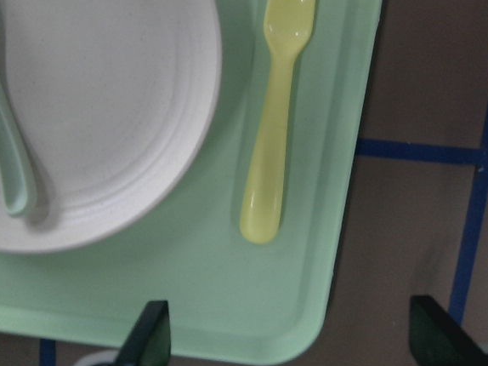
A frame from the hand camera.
Question: Is the plate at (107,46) to the gripper's left or to its right?
Answer: left

Question: how much distance between gripper fingers and the fork at (288,18)
Answer: 14.2 centimeters

Question: Along the gripper's pointing direction, would the plate lie beyond a 3 centimeters advance?
Answer: yes

Question: up or down in the picture so the gripper points at the plate
Answer: up

